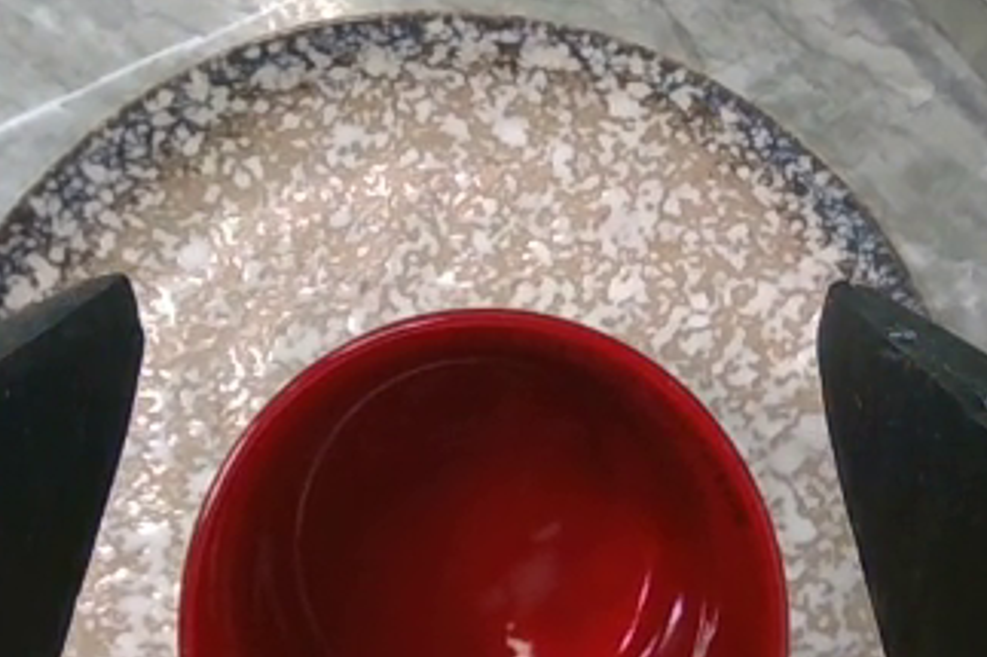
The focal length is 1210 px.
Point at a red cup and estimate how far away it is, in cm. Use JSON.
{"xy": [487, 624], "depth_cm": 29.6}
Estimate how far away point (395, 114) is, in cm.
32.7
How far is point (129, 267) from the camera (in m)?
0.32
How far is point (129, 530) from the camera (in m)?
0.31
